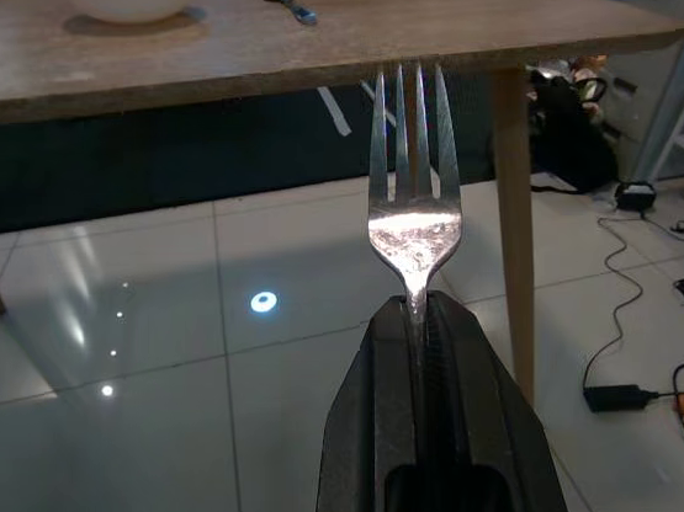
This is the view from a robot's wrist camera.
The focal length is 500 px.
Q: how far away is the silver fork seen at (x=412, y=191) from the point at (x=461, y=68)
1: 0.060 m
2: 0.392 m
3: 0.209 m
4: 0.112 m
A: 2
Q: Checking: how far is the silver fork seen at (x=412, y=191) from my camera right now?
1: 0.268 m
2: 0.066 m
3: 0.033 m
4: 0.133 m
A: 4
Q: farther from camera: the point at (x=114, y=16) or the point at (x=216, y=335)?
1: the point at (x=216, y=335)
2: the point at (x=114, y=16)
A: 1
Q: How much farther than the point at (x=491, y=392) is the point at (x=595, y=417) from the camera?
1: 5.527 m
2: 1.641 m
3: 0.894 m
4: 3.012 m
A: 3
